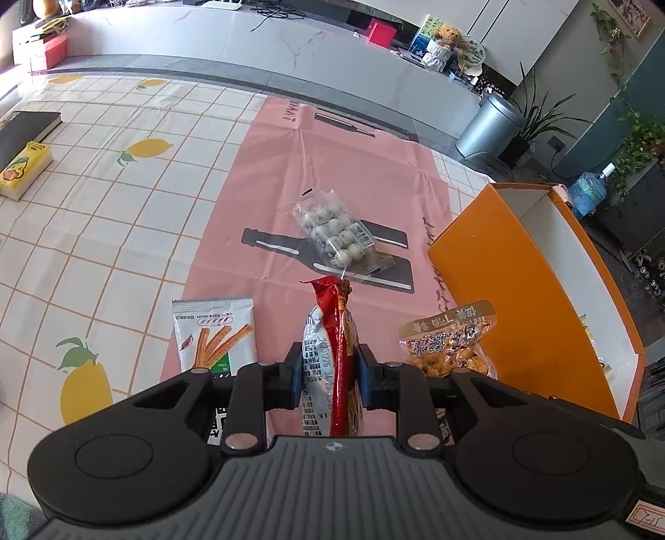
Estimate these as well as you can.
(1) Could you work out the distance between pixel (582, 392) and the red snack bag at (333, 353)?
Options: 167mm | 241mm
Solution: 241mm
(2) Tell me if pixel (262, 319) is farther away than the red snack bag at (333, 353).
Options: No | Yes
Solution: Yes
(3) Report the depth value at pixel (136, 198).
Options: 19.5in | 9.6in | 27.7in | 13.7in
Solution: 9.6in
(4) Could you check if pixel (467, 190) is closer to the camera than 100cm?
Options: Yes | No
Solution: Yes
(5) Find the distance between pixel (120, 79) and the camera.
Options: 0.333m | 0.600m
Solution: 0.333m
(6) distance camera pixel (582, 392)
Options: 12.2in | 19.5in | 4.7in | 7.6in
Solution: 7.6in
